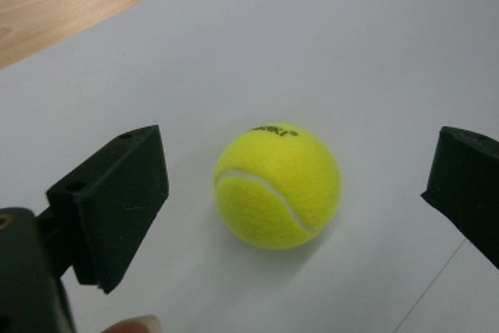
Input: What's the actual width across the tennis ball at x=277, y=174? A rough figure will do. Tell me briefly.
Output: Maybe 6 centimetres.
